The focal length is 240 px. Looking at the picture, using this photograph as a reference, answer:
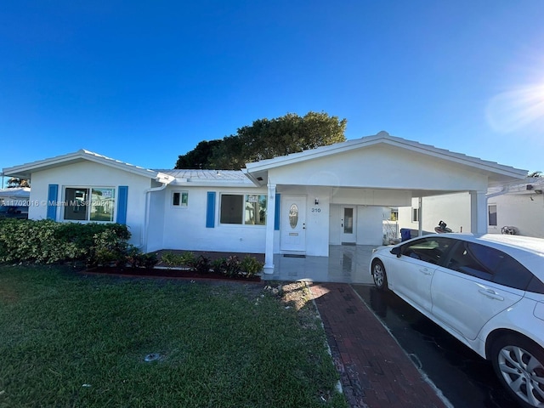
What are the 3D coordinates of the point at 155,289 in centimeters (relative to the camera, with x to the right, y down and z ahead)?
(-249, 183, 511)

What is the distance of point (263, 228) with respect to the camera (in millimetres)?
9492

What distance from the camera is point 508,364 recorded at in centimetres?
238

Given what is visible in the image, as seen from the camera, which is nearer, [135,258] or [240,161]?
[135,258]

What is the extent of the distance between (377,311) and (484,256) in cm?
208

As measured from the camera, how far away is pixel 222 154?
848 inches

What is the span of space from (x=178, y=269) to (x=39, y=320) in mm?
3127

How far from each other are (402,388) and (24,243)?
9431 mm

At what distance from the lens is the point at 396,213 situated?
21953 mm

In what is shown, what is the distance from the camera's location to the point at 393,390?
2.42m

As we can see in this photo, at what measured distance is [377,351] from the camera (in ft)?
10.3

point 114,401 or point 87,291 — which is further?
point 87,291

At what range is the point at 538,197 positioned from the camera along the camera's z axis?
1128 cm

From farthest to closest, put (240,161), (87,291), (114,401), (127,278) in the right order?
1. (240,161)
2. (127,278)
3. (87,291)
4. (114,401)

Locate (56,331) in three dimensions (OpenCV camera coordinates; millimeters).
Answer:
(-2946, 1737, 3264)

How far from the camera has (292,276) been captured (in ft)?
21.3

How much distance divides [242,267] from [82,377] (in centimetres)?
387

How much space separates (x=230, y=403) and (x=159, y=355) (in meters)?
1.21

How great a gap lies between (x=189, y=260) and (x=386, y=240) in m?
12.9

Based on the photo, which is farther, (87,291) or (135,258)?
(135,258)

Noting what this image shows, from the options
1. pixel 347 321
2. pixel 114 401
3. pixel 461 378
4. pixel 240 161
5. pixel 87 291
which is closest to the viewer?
pixel 114 401

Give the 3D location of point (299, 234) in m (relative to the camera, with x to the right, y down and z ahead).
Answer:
(1.11, 1.22, 9.62)

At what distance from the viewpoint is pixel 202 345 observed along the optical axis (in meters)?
3.03
